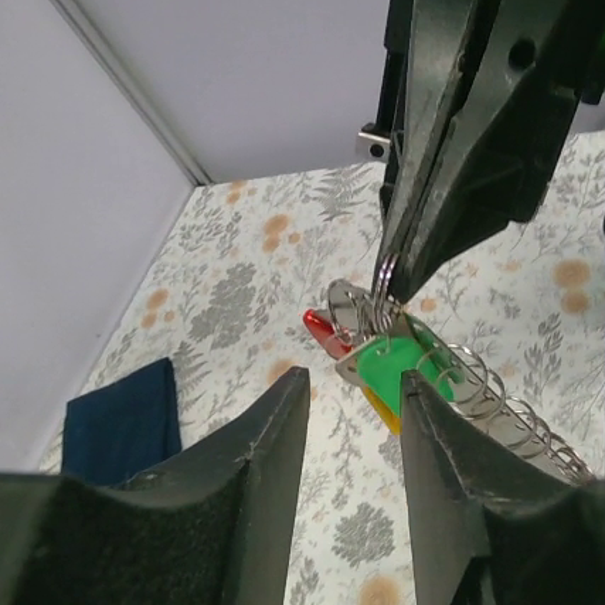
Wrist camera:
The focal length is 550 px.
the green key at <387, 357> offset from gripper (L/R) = right: 0.5in
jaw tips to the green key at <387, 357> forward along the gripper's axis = 0.5in
